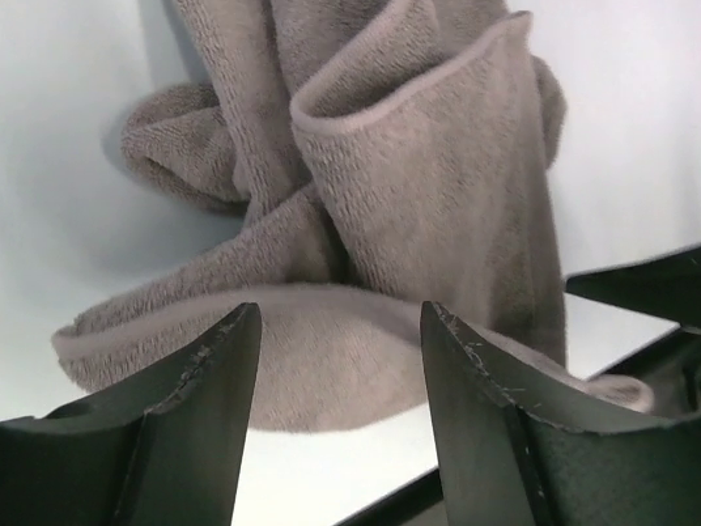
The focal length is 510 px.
### Need depth of the surface at <416, 437> from the camera. Give it in centimeters.
30 cm.

### does the surface at <654, 378> exceed 70 cm in distance from the camera
(yes/no)
No.

### camera to the surface at <33, 139> distance pls
Give it in centimeters.
20 cm.

### Could you estimate how far the surface at <247, 189> is from the camera (centimeters)?
20 cm.

### From where this photo was taken, how far away is the surface at <202, 32> (centimeters)?
19 cm.

